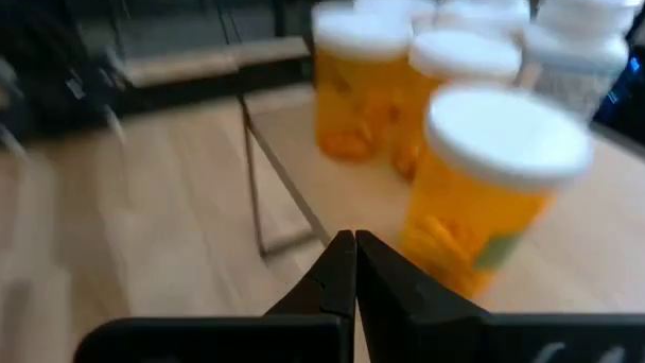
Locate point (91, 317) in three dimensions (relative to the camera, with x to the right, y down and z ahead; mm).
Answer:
(-173, 102, 256)

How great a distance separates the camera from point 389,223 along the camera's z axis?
15.1cm

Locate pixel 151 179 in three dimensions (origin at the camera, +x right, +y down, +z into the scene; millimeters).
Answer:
(-184, -2, 369)

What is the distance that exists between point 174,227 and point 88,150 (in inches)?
6.75

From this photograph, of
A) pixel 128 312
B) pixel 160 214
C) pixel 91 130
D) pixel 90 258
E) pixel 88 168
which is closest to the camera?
pixel 128 312

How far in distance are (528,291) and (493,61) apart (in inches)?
3.54

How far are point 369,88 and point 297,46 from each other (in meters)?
0.522

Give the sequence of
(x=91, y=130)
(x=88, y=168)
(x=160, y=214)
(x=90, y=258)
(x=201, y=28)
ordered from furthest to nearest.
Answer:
1. (x=201, y=28)
2. (x=91, y=130)
3. (x=88, y=168)
4. (x=160, y=214)
5. (x=90, y=258)

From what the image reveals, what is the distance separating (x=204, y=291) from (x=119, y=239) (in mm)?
101

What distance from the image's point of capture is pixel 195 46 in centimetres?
253.3

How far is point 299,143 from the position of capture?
19.0 cm

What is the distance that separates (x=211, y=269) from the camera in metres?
0.293

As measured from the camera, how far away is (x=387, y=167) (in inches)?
7.06

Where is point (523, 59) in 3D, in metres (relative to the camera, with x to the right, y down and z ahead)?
(0.099, -0.060, 0.167)

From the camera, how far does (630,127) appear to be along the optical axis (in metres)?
1.990

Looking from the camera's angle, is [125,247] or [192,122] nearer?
[125,247]

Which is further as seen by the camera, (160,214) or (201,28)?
(201,28)

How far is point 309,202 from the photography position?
158 millimetres

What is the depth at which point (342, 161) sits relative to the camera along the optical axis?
0.593 ft

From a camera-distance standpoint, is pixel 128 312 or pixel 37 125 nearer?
pixel 128 312

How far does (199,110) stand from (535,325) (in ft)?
1.606

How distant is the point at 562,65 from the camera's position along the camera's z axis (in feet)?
0.538

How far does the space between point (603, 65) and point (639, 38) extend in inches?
104.25
